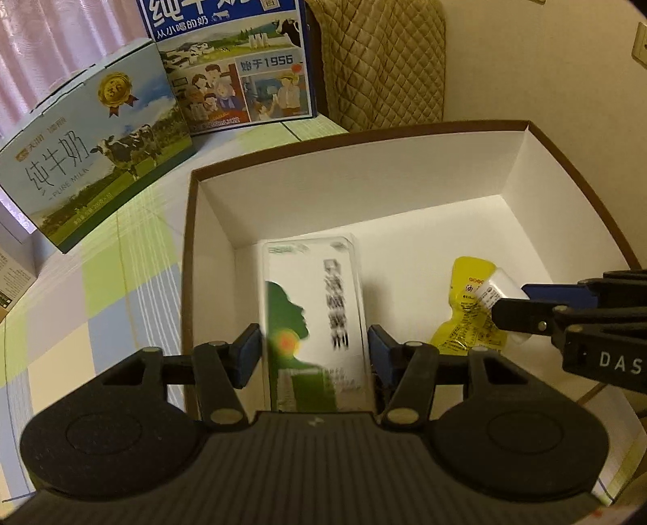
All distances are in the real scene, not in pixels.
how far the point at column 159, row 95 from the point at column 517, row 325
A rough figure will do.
0.45 m.

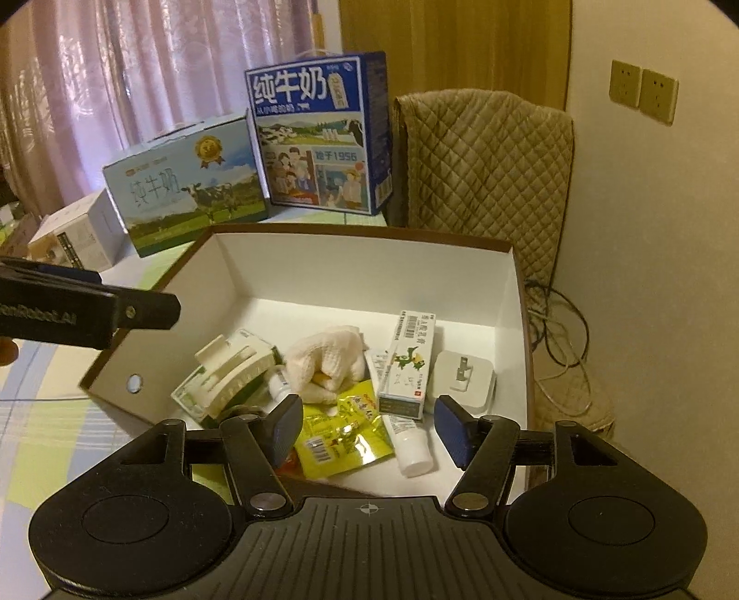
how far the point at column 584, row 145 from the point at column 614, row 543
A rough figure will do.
0.82 m.

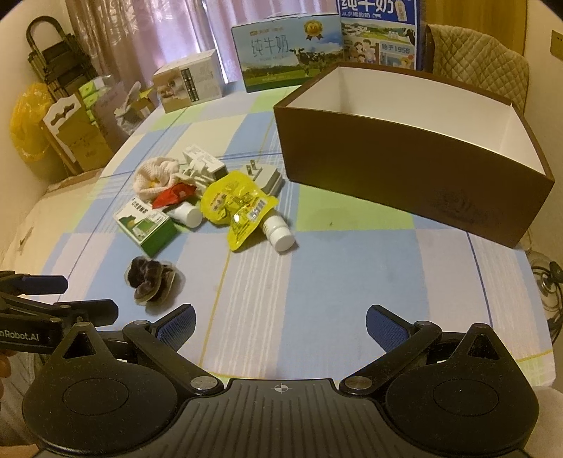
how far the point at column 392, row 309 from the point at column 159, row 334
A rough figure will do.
0.22 m.

